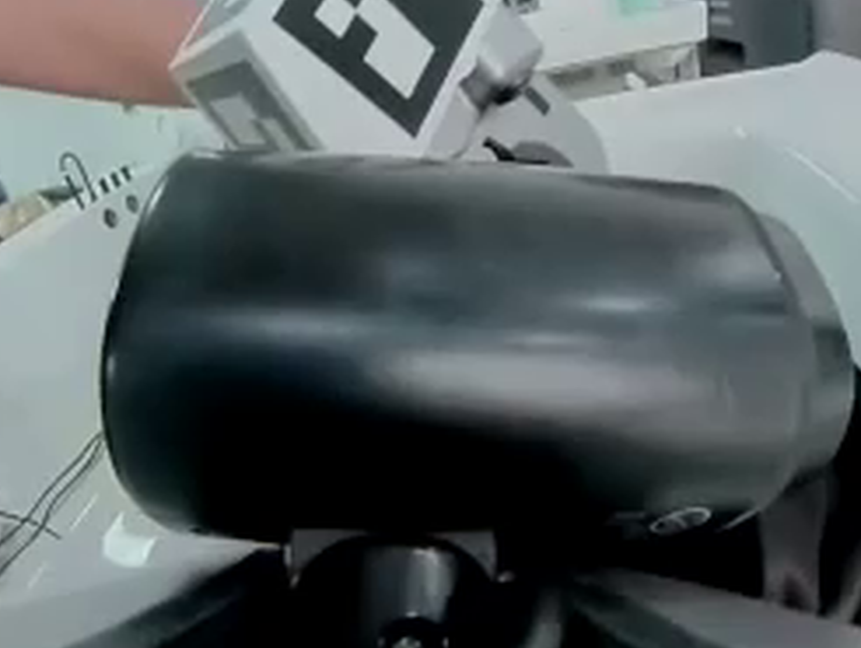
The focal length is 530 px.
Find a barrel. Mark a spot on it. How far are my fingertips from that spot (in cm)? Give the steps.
Where the fingertips would meet: pixel (368, 547), depth ≈ 10.7 cm
Barrel: pixel (484, 338), depth ≈ 8.0 cm
Ahead = object depth - fingertip depth = 8.0 - 10.7 = -2.7 cm
Right of the fingertips ≈ 2.0 cm
Down from the fingertips ≈ -4.7 cm
Total distance = √(ahead² + right² + down²) = √((-2.7)² + 2.0² + (-4.7)²) = 5.8 cm
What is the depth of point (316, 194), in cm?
9.0
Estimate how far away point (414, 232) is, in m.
0.09
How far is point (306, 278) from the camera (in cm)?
8.2
